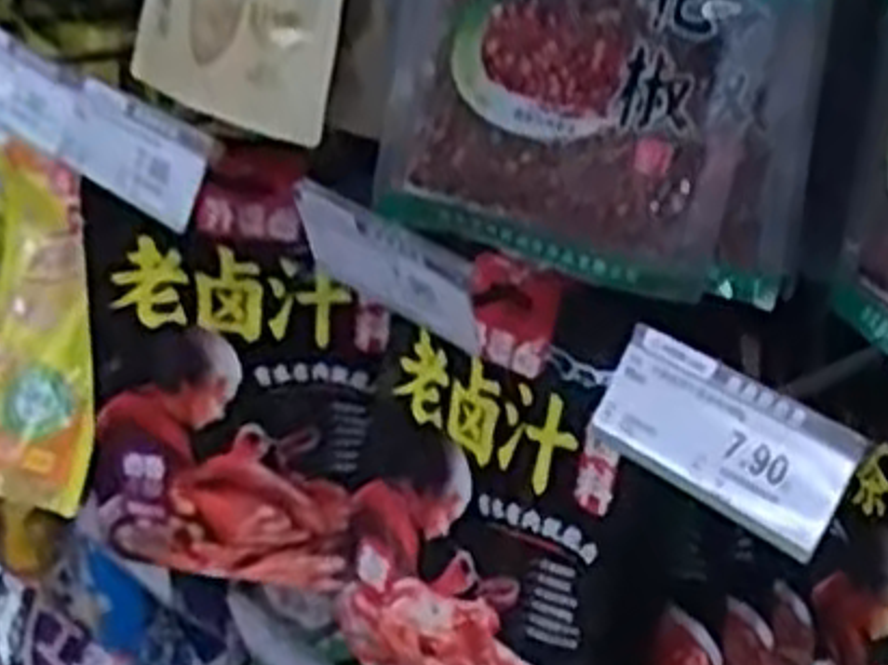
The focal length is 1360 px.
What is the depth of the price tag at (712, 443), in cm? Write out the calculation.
Edge pixels: (609, 381), (840, 505)
Physical size ~ 8.6 cm
Size in the image = sqrt((840 - 609)**2 + (505 - 381)**2) = 262 px
Distance = focal length * physical size / size in the image = 1360 * 8.6 / 262 = 44.6 cm
